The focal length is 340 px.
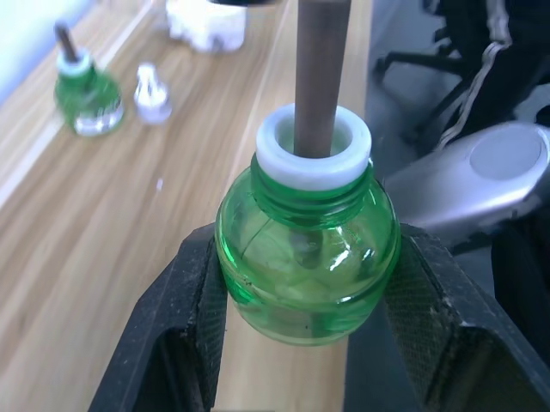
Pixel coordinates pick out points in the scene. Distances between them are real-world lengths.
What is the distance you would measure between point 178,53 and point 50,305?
0.245m

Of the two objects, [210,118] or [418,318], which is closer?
[418,318]

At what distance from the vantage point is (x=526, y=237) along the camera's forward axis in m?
0.301

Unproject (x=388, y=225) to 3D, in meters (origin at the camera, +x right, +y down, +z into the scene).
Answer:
(0.025, 0.005, 0.073)

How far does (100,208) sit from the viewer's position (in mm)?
236

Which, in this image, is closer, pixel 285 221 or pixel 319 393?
pixel 285 221

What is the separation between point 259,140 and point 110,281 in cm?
18.7

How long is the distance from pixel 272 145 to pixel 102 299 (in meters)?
0.190

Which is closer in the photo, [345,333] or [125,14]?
[345,333]

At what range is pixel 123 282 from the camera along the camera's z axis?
212mm

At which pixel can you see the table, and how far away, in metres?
[104, 258], 0.219 metres

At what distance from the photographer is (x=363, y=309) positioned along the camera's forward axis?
7.5 cm

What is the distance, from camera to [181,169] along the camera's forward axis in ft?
0.856

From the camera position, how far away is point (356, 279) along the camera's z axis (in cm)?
7.0

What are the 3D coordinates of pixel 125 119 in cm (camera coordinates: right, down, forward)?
(-12.2, -6.9, 28.0)

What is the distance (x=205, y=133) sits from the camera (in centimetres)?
28.2

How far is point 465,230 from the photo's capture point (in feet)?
1.053

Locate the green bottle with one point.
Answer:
(307,258)

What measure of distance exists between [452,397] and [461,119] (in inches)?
39.80
